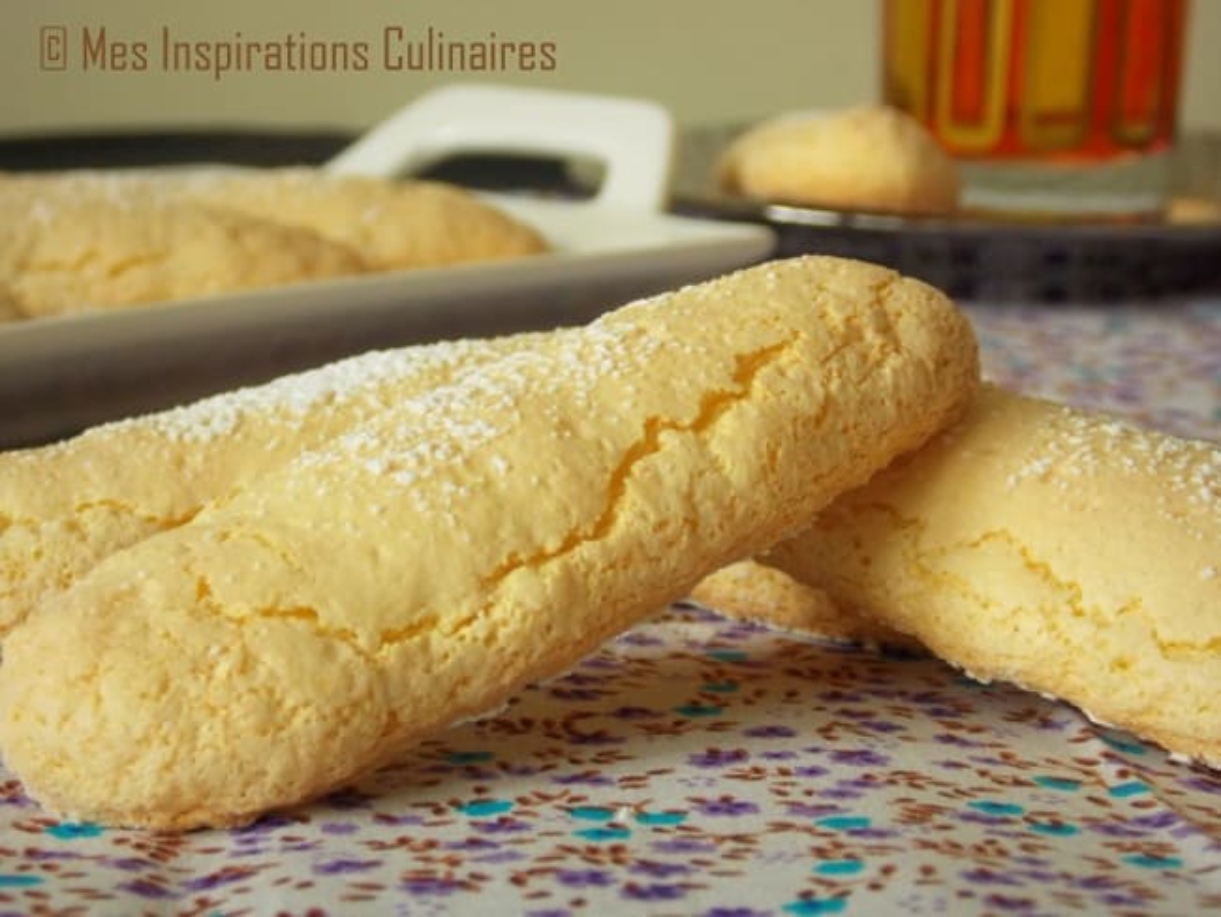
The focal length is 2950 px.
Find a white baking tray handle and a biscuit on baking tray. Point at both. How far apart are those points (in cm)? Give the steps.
White baking tray handle: pixel (526, 134), depth: about 50.8 cm
Biscuit on baking tray: pixel (842, 162), depth: about 53.1 cm
Gap in the image plane: about 5.6 cm
Depth gap = 53.1 - 50.8 = 2.3 cm
Straight-line distance = sqrt(gap in the image plane^2 + depth gap^2) = sqrt(5.6^2 + 2.3^2) = 6.1 cm
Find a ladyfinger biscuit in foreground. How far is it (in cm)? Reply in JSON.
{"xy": [789, 606], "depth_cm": 34.2}
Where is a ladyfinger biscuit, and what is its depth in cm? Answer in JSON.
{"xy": [372, 215], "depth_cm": 46.1}
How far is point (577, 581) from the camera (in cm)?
30.4
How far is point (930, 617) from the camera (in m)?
0.323
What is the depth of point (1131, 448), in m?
0.326
